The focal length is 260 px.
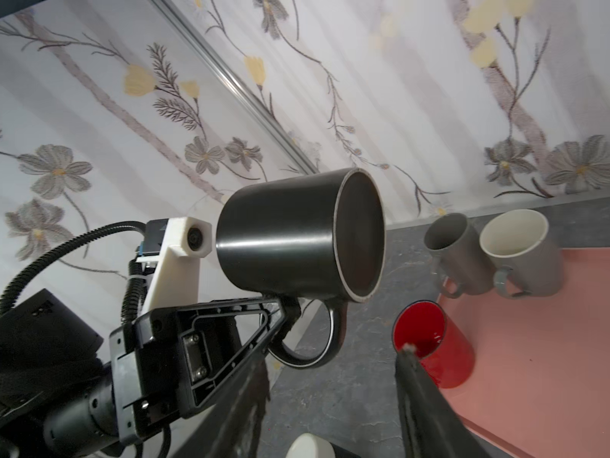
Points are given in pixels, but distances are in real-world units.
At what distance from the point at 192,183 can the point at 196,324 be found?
590 millimetres

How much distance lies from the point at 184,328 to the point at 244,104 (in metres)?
0.72

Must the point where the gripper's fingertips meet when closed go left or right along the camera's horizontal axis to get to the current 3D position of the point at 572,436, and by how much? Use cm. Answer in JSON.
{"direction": "right", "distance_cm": 26.4}

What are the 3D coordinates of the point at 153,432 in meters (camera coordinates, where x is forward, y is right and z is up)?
(0.168, -0.089, -0.113)

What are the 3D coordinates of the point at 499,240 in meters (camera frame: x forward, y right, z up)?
(0.355, 0.287, -0.016)

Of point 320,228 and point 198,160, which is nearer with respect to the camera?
point 320,228

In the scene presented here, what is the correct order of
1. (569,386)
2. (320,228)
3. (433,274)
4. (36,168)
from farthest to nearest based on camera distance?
(36,168) > (433,274) > (569,386) > (320,228)

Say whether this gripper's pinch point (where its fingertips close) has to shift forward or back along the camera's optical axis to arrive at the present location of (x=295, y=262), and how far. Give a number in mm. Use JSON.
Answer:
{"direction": "forward", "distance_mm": 55}

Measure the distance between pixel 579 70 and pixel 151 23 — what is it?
910 millimetres

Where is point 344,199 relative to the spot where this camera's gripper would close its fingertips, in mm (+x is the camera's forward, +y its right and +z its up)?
(52, 15, 64)

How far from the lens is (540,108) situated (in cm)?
37.7

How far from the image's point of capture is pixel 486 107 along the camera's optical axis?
0.42 metres

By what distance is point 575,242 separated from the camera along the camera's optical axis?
350 mm

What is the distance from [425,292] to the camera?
1.674 ft

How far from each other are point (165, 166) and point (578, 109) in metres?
0.84

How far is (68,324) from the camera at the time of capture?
0.21m

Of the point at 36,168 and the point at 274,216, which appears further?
the point at 36,168

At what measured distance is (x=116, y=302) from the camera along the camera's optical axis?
24.72 inches

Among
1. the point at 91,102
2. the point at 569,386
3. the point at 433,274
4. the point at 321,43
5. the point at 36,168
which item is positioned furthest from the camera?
the point at 91,102

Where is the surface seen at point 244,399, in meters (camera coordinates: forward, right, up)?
(0.074, -0.016, -0.043)

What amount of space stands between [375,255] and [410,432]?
10.5 centimetres

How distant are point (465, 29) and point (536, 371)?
46.4cm

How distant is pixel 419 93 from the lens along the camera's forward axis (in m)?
0.48

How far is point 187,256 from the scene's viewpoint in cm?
23.0

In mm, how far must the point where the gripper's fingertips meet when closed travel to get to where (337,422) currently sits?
476

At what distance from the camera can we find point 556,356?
0.29m
